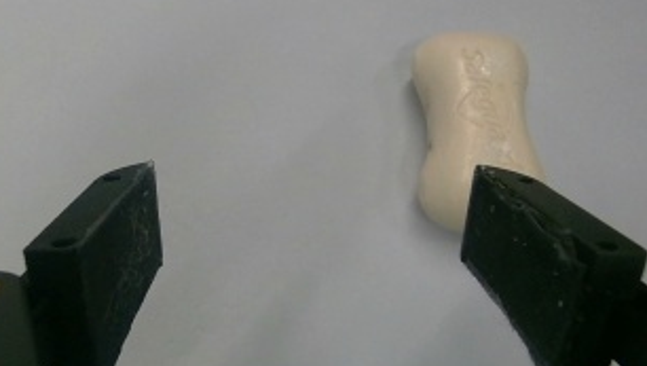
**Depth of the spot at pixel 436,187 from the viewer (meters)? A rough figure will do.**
0.19 meters, roughly.

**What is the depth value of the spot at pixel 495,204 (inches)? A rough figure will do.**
4 inches.

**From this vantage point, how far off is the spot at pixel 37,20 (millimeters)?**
Roughly 235 millimeters.

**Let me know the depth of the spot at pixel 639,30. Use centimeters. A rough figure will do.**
I'd say 26 centimeters.

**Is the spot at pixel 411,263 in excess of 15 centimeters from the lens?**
yep

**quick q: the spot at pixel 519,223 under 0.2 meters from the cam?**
yep

